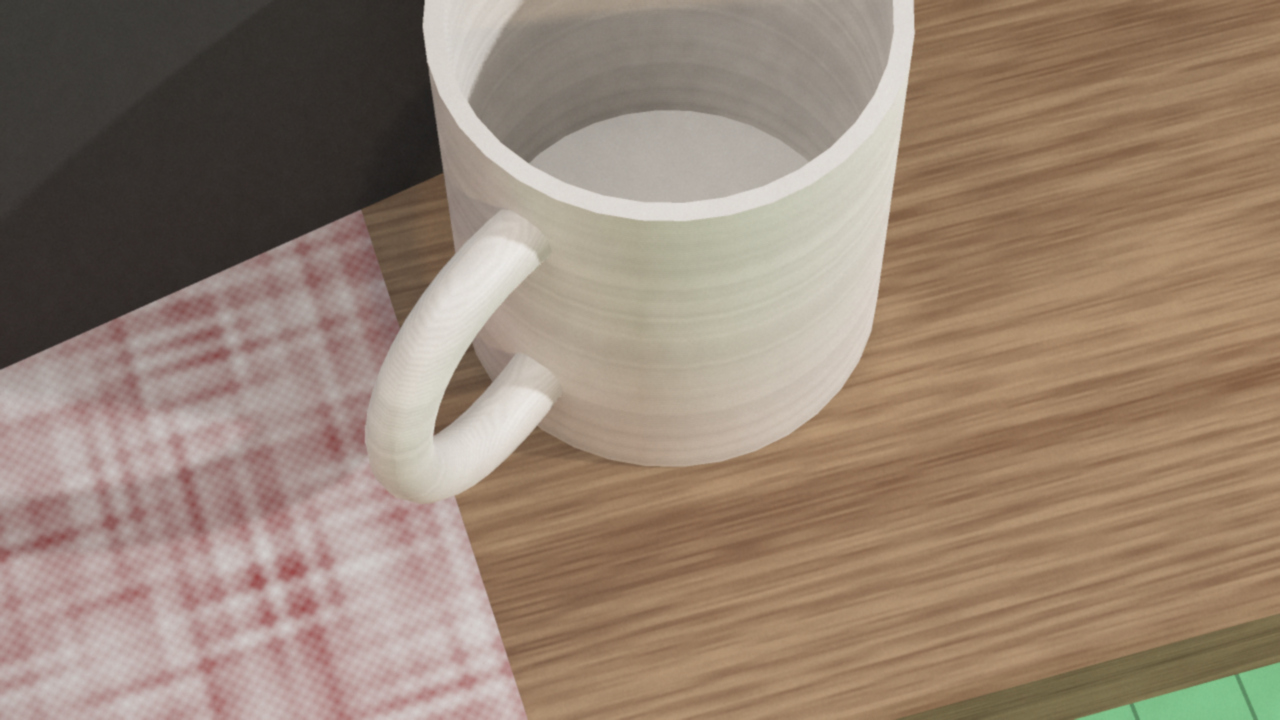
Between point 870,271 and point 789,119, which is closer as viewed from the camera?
point 870,271

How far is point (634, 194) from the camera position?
445 millimetres

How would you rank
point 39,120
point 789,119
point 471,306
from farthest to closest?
1. point 789,119
2. point 39,120
3. point 471,306

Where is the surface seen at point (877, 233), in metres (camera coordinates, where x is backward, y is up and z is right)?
(-0.398, 0.020, 0.037)

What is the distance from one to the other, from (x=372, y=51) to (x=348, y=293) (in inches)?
1.90

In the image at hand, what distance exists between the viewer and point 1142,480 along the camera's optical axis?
0.422 meters

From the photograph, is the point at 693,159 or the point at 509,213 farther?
the point at 693,159

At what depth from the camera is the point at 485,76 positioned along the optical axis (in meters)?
0.412

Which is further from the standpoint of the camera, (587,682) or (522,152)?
(522,152)

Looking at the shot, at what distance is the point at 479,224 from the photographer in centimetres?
38.4

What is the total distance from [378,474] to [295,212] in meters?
0.079

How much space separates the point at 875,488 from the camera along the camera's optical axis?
422 mm

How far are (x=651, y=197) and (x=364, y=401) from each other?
62mm

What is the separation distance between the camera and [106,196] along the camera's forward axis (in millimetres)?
409

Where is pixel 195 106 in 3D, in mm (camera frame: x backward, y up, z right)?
(-401, 40, -71)

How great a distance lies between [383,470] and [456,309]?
0.097 ft

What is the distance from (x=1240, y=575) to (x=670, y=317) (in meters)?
0.108

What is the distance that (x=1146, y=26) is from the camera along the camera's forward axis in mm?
467

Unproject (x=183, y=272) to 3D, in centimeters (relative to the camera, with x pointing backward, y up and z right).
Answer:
(-43.7, 1.5, -7.9)

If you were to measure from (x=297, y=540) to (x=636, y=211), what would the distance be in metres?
0.098

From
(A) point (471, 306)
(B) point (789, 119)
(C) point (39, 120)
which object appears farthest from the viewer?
(B) point (789, 119)

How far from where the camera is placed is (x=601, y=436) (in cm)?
41.8

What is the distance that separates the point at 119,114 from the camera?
1.292ft
